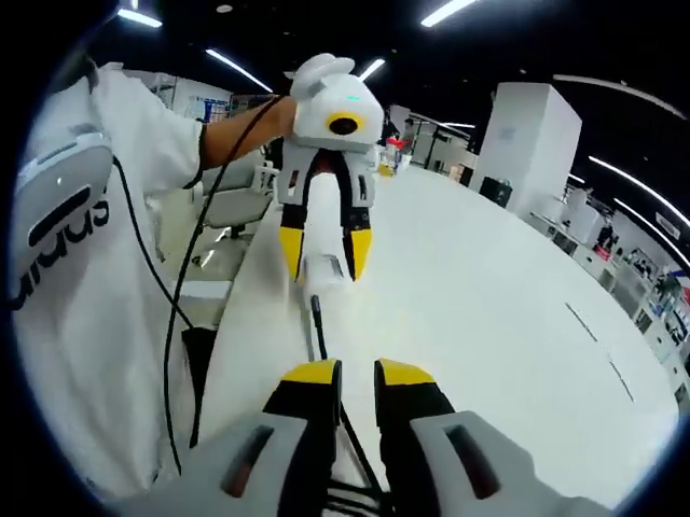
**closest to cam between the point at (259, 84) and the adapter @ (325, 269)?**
The adapter @ (325, 269).

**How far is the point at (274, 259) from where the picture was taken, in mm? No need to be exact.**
Approx. 264 mm.

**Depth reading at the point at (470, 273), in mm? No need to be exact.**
Approx. 344 mm.

